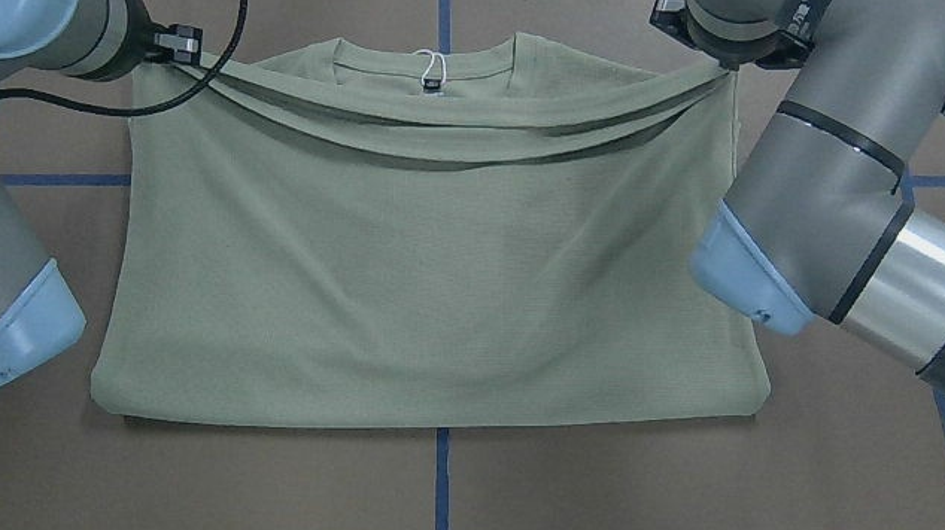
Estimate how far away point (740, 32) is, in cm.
65.4
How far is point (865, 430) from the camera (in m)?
0.82
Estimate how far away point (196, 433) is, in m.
0.82
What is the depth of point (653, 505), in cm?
80.0
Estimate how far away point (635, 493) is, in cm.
80.6
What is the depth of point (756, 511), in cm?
79.9
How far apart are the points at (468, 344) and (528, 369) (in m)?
0.05
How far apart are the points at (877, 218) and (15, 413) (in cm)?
64.9
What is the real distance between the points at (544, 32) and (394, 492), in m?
0.44
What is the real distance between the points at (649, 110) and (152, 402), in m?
0.47
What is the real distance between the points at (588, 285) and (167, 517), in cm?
37.6
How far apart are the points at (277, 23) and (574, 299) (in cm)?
38.0
